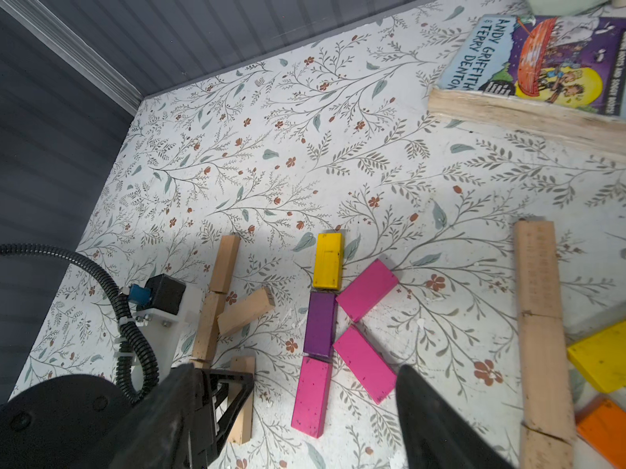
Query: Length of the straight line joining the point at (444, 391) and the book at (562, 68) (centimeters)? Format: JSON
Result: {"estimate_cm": 30.0}
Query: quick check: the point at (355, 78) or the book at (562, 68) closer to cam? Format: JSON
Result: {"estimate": "book at (562, 68)"}
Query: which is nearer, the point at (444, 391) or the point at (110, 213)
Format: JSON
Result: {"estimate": "point at (444, 391)"}
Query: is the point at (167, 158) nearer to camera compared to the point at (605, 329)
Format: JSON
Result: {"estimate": false}
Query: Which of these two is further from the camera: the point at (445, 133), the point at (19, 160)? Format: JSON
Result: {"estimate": "point at (19, 160)"}
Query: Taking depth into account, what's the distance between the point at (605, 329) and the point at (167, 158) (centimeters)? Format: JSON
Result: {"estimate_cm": 64.2}
